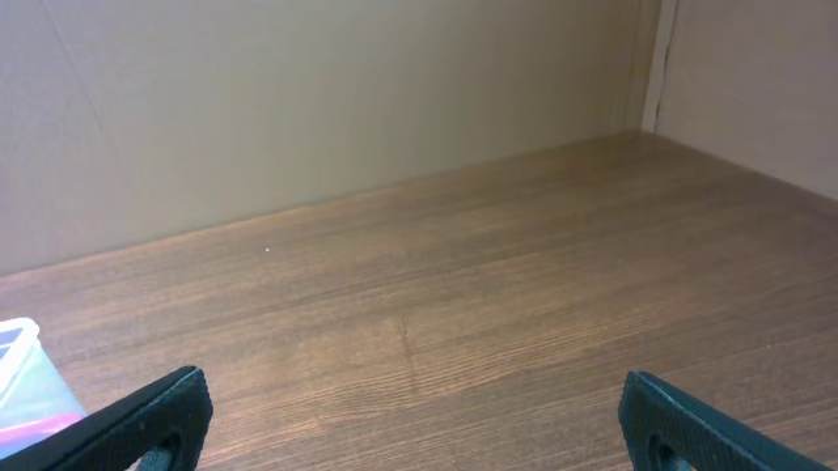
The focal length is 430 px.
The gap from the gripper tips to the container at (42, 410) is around 32.6cm.
